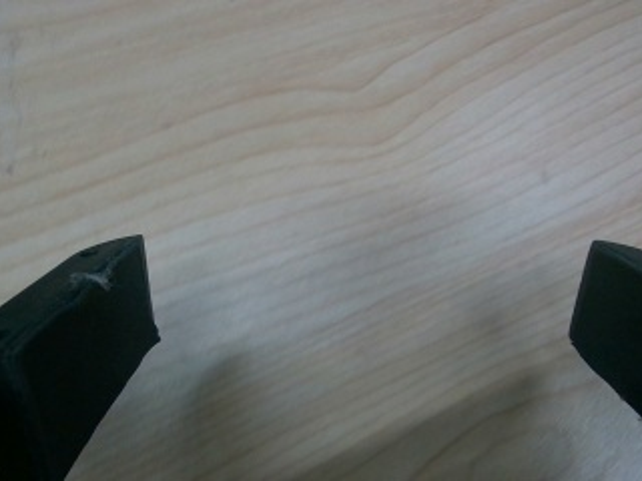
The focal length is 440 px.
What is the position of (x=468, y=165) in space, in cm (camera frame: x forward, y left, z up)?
(13.3, -4.5, 2.3)

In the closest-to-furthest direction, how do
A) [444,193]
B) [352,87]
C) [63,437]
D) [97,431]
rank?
[63,437] < [97,431] < [444,193] < [352,87]

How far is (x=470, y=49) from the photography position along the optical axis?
0.510 ft

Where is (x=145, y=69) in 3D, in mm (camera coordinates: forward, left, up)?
(165, 67, 65)

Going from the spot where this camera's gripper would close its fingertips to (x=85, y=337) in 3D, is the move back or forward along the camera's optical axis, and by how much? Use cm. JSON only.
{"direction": "back", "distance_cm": 4.5}

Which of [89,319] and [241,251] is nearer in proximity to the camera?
[89,319]

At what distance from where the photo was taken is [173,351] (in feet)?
0.377

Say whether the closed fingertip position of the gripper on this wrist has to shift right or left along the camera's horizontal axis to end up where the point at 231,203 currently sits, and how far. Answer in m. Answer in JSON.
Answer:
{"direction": "left", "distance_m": 0.037}

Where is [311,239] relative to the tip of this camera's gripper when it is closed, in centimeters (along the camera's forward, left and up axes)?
(1.3, 1.2, 0.8)

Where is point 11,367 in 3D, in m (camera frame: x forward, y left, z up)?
(0.055, 0.040, -0.016)

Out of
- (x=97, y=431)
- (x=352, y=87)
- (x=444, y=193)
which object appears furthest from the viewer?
(x=352, y=87)

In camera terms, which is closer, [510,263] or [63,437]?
[63,437]

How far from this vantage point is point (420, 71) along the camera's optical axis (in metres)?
0.153

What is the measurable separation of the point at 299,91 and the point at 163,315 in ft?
0.289

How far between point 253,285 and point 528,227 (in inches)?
3.10

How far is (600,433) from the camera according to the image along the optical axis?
9.7 cm

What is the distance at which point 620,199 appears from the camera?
0.124 metres

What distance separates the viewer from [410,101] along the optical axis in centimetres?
14.7

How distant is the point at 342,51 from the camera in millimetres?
160

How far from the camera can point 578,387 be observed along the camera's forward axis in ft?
0.335

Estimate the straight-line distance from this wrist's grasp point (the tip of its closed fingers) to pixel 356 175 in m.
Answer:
0.035

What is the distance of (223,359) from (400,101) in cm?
10.0

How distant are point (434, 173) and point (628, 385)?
0.247 ft

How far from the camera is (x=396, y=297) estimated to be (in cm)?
11.6

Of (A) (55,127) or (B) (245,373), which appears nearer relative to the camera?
(B) (245,373)

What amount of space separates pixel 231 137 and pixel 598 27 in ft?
0.448

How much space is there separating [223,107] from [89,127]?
0.159 ft
